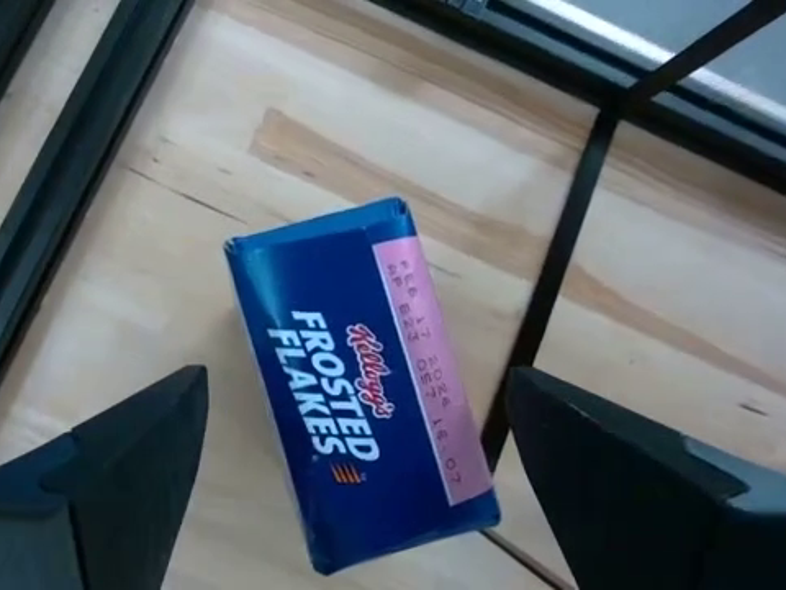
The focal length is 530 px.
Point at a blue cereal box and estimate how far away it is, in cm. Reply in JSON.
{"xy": [387, 466], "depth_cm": 10.3}
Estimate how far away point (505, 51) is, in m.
0.25
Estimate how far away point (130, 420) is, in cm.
7.8
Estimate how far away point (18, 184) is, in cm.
21.8
